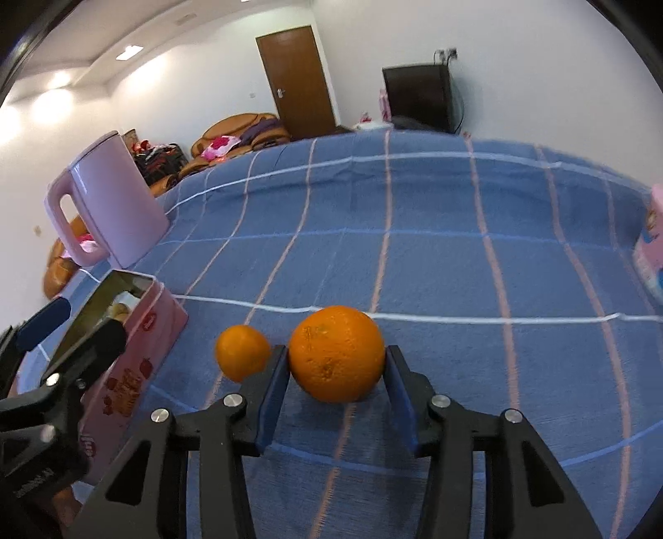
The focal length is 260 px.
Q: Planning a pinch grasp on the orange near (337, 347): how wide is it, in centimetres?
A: Somewhere near 4.2 cm.
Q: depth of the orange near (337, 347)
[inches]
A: It's about 4.0 in away.
